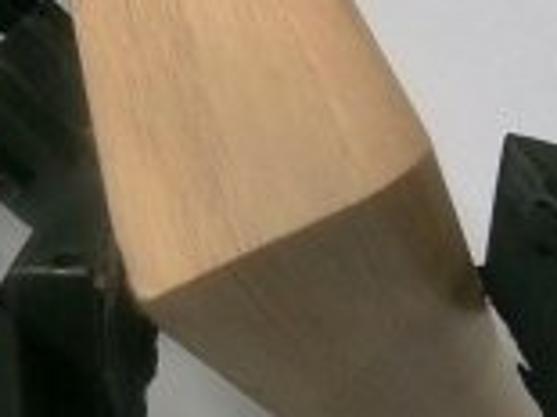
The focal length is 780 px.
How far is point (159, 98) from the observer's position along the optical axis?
7.6cm

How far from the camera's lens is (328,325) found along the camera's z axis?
0.266ft

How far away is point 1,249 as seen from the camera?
7.82 inches

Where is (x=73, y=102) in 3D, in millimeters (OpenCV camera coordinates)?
(-43, -22, 160)

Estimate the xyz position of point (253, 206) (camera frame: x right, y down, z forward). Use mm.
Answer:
(-2, 0, 66)

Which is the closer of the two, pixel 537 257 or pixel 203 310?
pixel 203 310

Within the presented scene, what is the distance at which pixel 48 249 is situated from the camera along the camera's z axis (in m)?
0.072

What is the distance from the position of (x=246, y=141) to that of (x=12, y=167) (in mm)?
87

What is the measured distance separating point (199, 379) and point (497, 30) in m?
0.152

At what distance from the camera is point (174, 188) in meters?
0.071

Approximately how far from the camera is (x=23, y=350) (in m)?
0.068

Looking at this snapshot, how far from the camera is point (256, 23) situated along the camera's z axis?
0.076 m

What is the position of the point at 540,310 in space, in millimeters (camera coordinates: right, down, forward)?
(28, 11, 86)

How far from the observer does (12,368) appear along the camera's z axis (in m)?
0.062

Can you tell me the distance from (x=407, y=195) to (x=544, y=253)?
0.024 meters

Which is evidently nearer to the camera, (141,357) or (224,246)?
(224,246)

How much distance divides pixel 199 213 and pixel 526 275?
40 millimetres

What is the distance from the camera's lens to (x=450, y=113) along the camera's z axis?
23.3cm

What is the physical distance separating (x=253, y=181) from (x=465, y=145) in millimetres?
166
